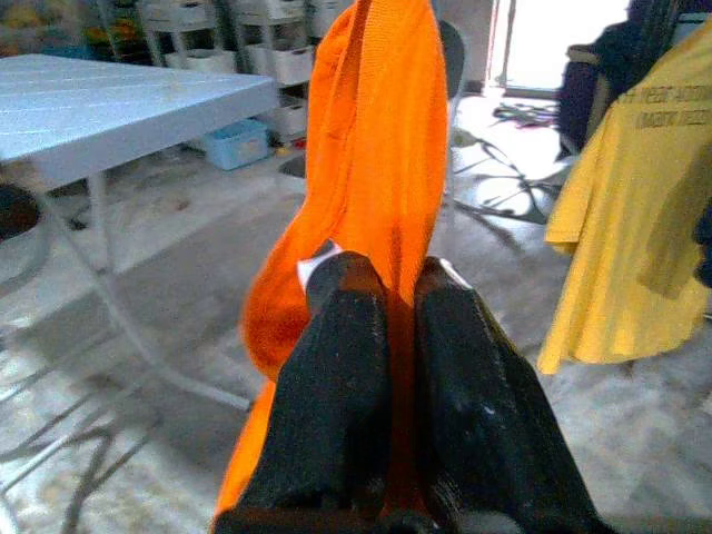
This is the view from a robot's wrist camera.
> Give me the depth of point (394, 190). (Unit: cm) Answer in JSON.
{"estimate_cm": 9.0}
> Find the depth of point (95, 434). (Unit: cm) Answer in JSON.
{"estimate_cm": 98.9}
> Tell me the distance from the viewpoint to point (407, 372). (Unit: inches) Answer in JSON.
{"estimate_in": 2.9}
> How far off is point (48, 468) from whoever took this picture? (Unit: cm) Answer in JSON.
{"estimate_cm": 93.1}
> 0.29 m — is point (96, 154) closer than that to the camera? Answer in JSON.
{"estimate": false}
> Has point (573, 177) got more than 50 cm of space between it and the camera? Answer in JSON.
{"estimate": true}
